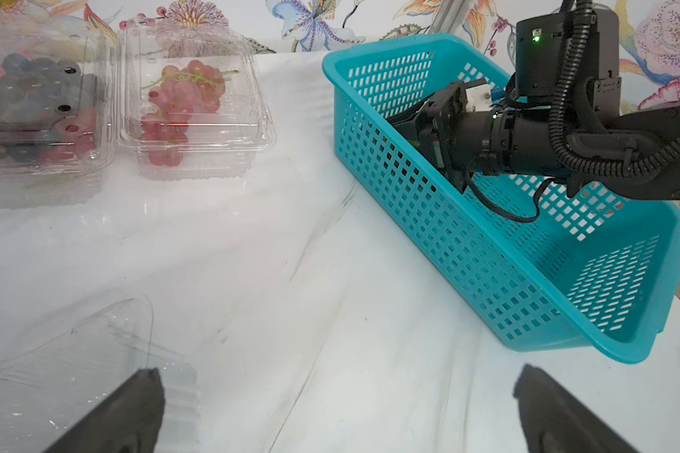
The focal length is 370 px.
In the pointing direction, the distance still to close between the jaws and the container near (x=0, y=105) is 19 centimeters.
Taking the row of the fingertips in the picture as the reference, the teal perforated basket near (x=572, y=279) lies above it.
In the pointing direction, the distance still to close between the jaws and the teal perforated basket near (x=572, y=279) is 26 centimeters.
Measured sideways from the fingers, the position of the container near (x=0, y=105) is 24 centimeters to the left.
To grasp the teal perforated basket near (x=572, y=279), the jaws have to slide right.
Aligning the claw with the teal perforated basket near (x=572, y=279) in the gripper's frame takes 26 centimeters to the right and 19 centimeters down.
